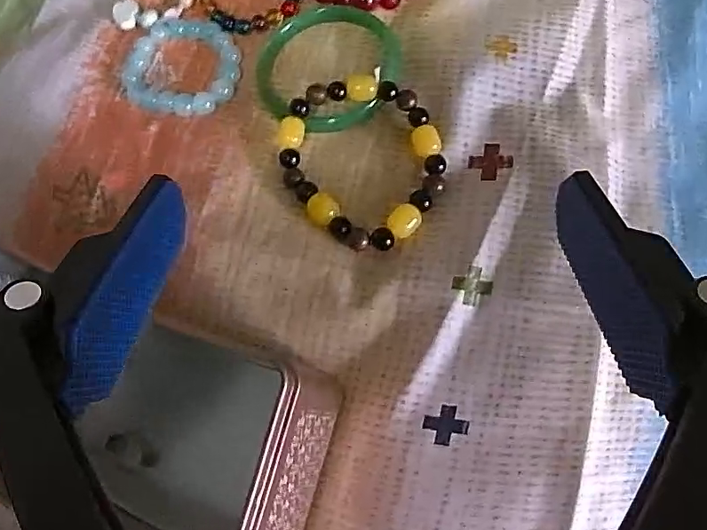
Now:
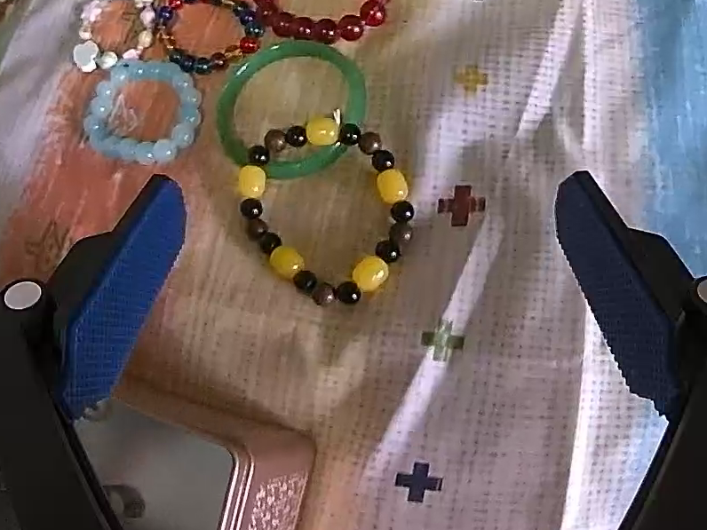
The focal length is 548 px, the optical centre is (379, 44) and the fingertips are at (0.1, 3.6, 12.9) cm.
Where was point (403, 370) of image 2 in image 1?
[433, 314]
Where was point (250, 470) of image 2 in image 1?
[294, 399]
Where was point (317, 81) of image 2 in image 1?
[355, 44]
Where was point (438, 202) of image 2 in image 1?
[468, 158]
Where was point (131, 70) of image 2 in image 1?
[170, 28]
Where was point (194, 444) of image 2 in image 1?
[237, 371]
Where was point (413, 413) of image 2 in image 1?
[442, 354]
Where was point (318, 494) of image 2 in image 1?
[344, 438]
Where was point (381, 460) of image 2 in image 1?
[410, 401]
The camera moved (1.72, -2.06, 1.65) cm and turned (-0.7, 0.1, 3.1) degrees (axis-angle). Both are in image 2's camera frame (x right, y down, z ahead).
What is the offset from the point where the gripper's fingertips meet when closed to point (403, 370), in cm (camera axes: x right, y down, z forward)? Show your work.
Same point in image 1: (433, 314)
Lens distortion: too large to triangulate
Depth by eye ~ 17.8 cm
Right of the camera ~ 0.9 cm
Down from the camera ~ 12.2 cm
Offset = (right, down, depth) - fingertips = (0.9, 12.2, 17.8) - (0.1, 3.6, 12.9) = (0.8, 8.6, 4.9) cm
Between the fingers? no
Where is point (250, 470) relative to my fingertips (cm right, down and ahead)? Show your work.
Same point in image 1: (294, 399)
Lens distortion: too large to triangulate
Depth by eye ~ 11.2 cm
Right of the camera ~ -3.5 cm
Down from the camera ~ 11.5 cm
Offset = (right, down, depth) - fingertips = (-3.5, 11.5, 11.2) - (0.1, 3.6, 12.9) = (-3.6, 7.9, -1.7) cm
Between the fingers? no
